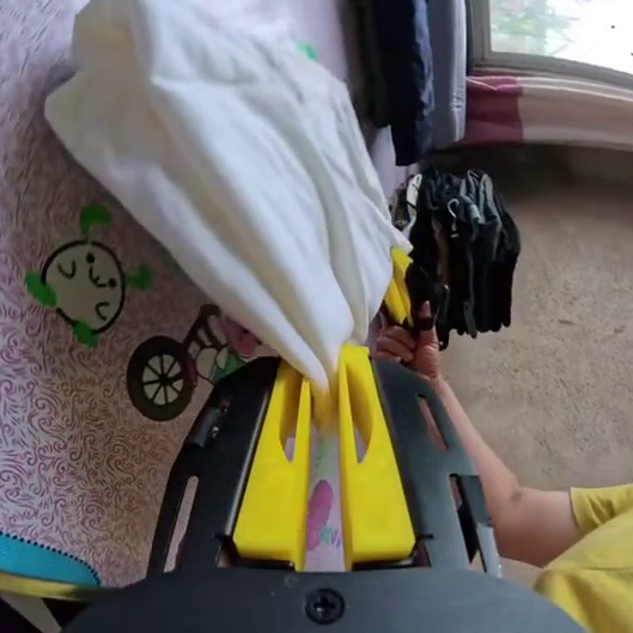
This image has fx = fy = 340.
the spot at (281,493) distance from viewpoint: 7.0 cm.
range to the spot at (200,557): 5.5 cm.
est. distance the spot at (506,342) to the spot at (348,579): 107.7 cm.
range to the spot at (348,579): 4.6 cm.
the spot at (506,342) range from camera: 94.8 cm.
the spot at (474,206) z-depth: 65.1 cm.
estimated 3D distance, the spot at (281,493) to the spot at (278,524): 0.8 cm.
